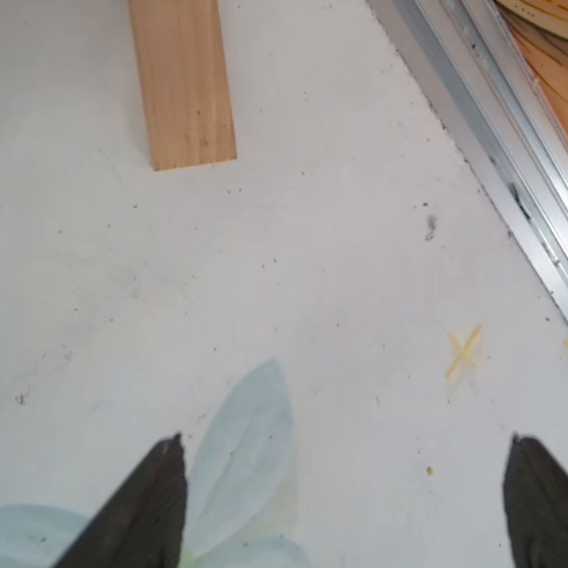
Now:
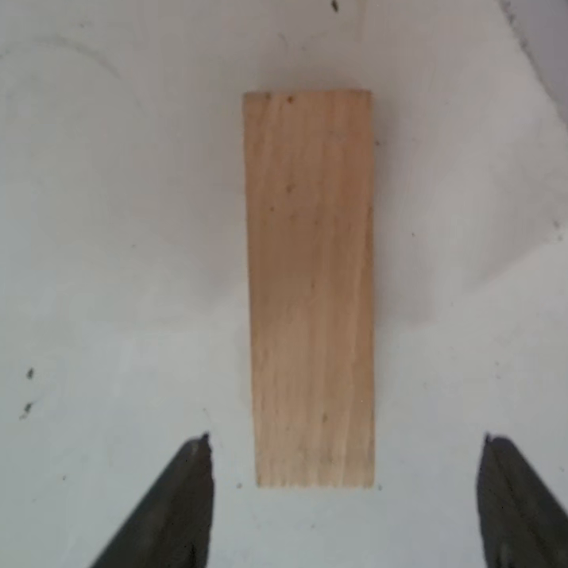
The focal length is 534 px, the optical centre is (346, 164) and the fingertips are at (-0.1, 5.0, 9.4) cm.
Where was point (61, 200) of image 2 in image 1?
out of view
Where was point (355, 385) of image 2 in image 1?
[216, 88]
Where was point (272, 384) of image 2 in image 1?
[158, 93]
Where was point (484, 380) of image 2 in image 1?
[298, 104]
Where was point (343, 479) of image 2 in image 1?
[217, 156]
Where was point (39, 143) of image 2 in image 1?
out of view
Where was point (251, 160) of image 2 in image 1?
out of view
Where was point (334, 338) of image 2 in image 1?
[198, 55]
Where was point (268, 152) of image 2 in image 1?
out of view
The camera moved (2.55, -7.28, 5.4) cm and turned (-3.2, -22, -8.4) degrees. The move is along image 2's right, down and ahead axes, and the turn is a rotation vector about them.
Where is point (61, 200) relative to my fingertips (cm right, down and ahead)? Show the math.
In image 1: out of view, so can't triangulate
Depth by eye ≈ 11.8 cm
Right of the camera = (x - centre x) · depth / focal length = (61 - 346) · 11.8 / 534 = -6.3 cm
Down from the camera = (y - centre y) · depth / focal length = (200 - 164) · 11.8 / 534 = 0.8 cm
Offset = (right, down, depth) - fingertips = (-6.3, 0.8, 11.8) - (-0.1, 5.0, 9.4) = (-6.2, -4.2, 2.4) cm
Would closing now pinch that exact spot? no
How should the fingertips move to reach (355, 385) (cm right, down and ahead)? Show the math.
In image 1: (216, 88)
Lens distortion: small
Without the rotation = (216, 88) rotated by (3.2, 22, 8.4) degrees = (438, 55)
Disparity in y = 55 - 385 = -330 px
Pixels from centre = 55 - 164 = -109 px
Depth = (focal length · move down - pixels from centre · move ahead) / disparity = (534 · (-7.28) - (-109) · 5.4) / (-330) = (-3887.52 - (-588.6)) / (-330) = -3298.92 / (-330) = 10.0 cm
Right of the camera ≈ 0.2 cm
Down from the camera ≈ 3.9 cm
Offset = (right, down, depth) - fingertips = (0.2, 3.9, 10.0) - (-0.1, 5.0, 9.4) = (0.3, -1.1, 0.6) cm
Would closing now pinch that exact spot? maybe
